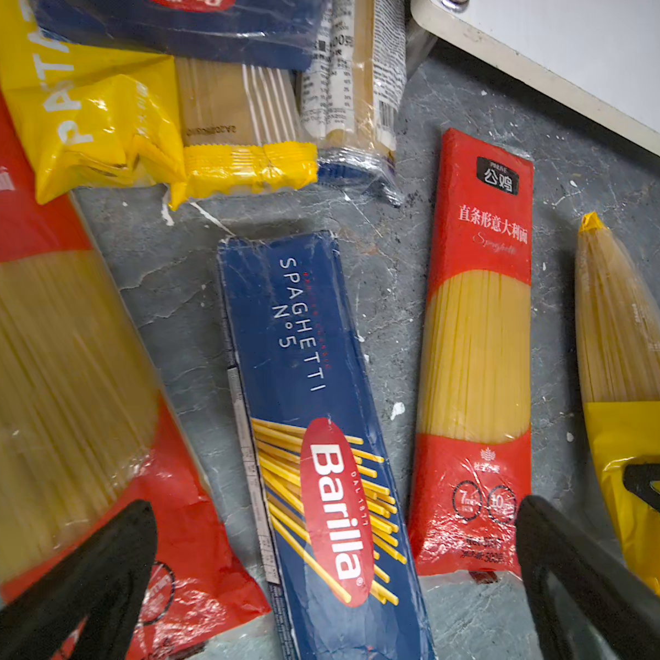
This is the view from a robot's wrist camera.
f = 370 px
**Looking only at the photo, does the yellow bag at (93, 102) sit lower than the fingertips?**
No.

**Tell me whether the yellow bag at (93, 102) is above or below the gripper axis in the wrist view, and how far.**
Up by 9.3 centimeters.

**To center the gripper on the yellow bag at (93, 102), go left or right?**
Left.

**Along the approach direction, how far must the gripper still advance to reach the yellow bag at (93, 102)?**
12.9 centimeters.

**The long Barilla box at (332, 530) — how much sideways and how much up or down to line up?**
Left by 0.1 centimeters, down by 8.0 centimeters.

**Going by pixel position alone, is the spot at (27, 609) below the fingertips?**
Yes.

